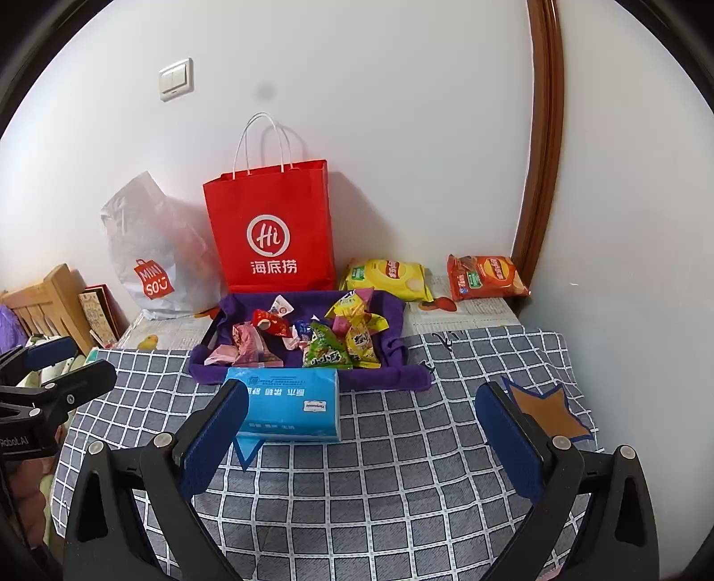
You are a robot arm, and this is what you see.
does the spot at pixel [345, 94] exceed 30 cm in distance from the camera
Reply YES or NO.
YES
